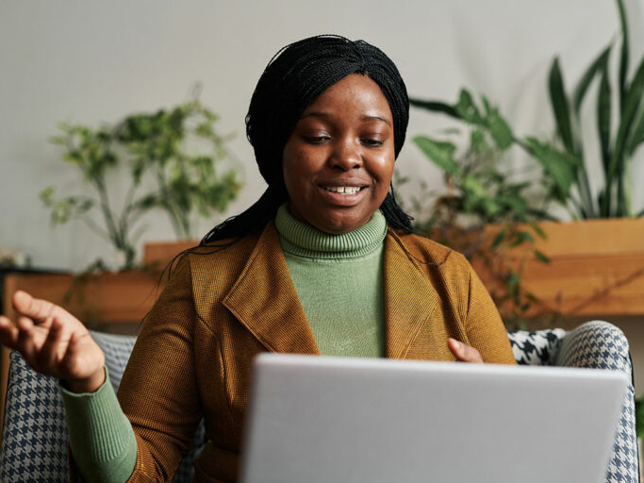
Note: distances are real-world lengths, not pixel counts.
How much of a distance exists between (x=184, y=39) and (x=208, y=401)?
2.40 meters

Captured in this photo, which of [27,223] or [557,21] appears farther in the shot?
[27,223]

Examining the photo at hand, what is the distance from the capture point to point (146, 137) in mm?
3234

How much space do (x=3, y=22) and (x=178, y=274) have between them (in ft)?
9.09

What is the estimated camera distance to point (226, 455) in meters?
1.20

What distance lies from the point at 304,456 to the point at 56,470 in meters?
0.74

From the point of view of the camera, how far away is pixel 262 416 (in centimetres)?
67

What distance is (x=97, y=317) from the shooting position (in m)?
2.95

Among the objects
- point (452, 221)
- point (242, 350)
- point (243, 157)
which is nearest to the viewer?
point (242, 350)

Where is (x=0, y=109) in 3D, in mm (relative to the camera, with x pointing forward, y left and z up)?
(3477, 1490, 609)

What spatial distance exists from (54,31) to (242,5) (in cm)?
92

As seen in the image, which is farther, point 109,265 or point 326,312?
point 109,265

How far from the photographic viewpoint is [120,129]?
130 inches

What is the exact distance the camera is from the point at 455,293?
1.30m

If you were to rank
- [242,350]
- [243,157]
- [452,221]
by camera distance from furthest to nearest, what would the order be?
[243,157]
[452,221]
[242,350]

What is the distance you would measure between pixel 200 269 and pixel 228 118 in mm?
2013

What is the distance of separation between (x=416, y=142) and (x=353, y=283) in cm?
127

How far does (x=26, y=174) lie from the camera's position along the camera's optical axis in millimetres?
3426

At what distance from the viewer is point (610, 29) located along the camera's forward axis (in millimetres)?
2753

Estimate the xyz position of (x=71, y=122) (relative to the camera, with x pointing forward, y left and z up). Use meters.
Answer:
(3.38, 1.13, 0.54)

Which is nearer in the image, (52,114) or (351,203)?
(351,203)

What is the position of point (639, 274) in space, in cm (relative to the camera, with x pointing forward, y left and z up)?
(237, -101, -11)

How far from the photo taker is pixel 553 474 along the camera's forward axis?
28.0 inches
